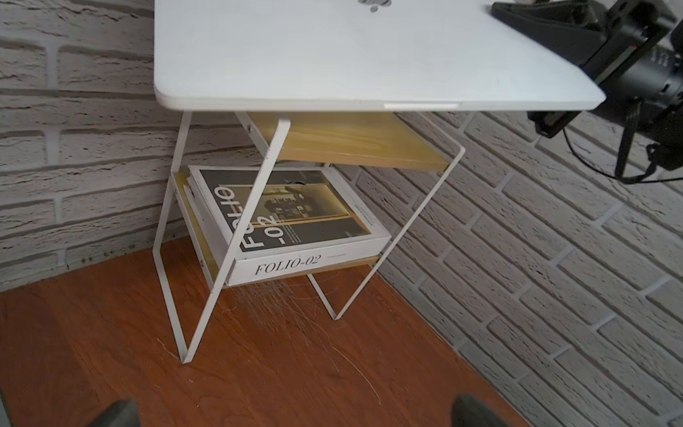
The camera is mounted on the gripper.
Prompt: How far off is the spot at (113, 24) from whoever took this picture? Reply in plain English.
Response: It's 33.6 centimeters away.

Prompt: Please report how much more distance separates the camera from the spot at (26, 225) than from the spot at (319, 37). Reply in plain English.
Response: About 18.2 centimeters.

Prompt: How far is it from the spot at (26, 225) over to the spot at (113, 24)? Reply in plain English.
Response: 27.2 centimeters

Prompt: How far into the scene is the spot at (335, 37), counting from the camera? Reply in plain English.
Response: It's roughly 20.6 centimeters from the lens.

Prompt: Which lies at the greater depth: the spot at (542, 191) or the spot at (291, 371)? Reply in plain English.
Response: The spot at (542, 191) is deeper.

